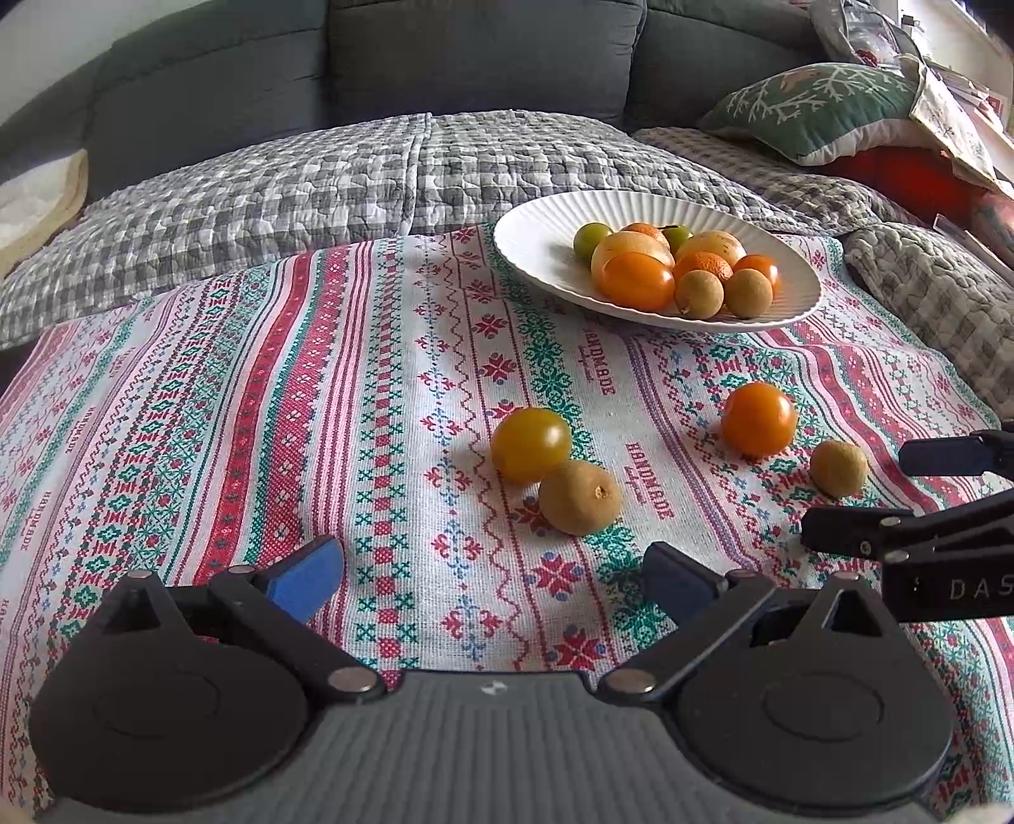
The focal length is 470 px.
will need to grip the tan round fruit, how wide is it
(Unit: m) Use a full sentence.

The width of the tan round fruit is 0.028 metres.

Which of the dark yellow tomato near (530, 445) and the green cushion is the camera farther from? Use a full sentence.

Ranking the dark yellow tomato near (530, 445) and the green cushion by depth, the farther comes out as the green cushion.

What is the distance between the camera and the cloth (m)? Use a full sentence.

The cloth sits 0.203 metres from the camera.

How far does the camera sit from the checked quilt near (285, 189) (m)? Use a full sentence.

The z-distance from the camera to the checked quilt is 0.338 metres.

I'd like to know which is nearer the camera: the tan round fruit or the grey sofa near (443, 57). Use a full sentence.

Of the tan round fruit and the grey sofa, the lower depth value goes to the tan round fruit.

